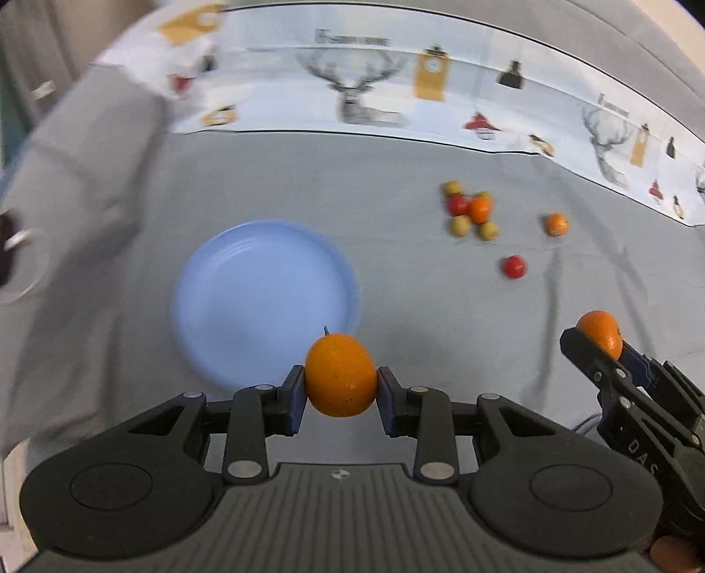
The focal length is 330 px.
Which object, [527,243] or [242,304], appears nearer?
[242,304]

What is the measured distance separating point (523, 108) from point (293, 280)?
591 mm

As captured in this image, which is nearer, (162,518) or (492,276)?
(162,518)

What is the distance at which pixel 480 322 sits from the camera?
372 millimetres

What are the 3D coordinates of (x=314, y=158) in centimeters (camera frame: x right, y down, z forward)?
(-4.3, -20.2, 45.5)

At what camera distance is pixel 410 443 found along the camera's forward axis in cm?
30.8

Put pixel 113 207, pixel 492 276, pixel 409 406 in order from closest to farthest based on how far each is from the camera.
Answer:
1. pixel 409 406
2. pixel 113 207
3. pixel 492 276

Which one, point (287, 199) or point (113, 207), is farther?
point (287, 199)

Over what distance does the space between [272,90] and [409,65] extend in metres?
0.256

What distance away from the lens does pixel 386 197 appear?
0.437 meters

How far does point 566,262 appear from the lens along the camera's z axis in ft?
1.383

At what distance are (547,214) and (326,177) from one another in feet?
1.193

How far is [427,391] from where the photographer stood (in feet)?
0.342

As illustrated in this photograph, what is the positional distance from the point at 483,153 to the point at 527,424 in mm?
547

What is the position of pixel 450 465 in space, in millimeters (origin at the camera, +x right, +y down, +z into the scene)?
(23, 37, 61)

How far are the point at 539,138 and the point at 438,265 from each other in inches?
16.55

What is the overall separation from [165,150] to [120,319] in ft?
0.883

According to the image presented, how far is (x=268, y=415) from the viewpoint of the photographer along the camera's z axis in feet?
0.321

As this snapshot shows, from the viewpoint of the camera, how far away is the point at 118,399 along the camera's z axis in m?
0.283

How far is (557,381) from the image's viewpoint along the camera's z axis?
1.124 feet

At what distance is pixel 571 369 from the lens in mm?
350

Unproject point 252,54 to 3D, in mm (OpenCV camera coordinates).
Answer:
(-166, -435, 459)

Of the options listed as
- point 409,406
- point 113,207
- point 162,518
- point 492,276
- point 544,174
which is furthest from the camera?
point 544,174
